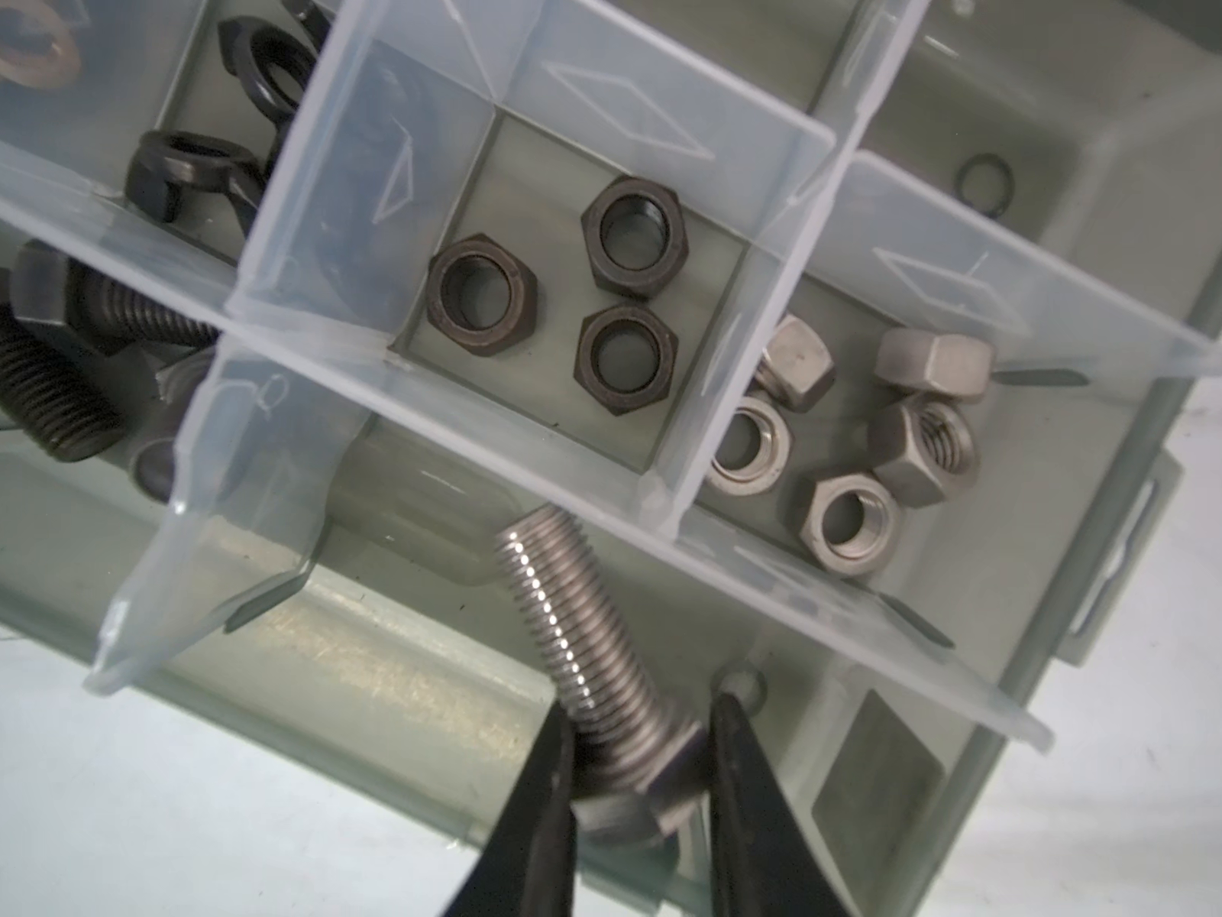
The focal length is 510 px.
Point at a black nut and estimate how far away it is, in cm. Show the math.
Pixel: (639, 199)
Edges: (587, 250), (684, 225)
Span in pixels = sqrt((684 - 587)^2 + (250 - 225)^2) = 100 px
True span: about 2.3 cm
Depth = focal length * true span / span in pixels = 510 * 2.3 / 100 = 11.7 cm
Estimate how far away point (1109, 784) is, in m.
0.150
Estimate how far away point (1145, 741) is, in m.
0.149
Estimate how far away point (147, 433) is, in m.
0.118
